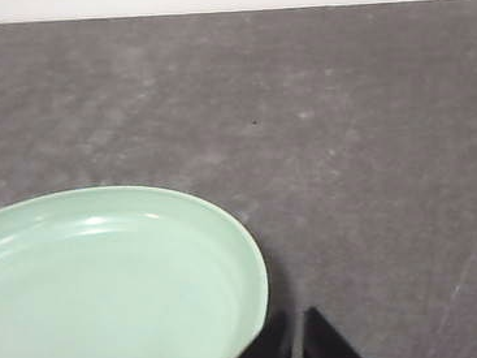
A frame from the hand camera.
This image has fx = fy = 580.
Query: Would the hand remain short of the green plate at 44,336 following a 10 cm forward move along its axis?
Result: yes
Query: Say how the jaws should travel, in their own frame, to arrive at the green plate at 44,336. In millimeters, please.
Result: left by 121, down by 97 and forward by 135
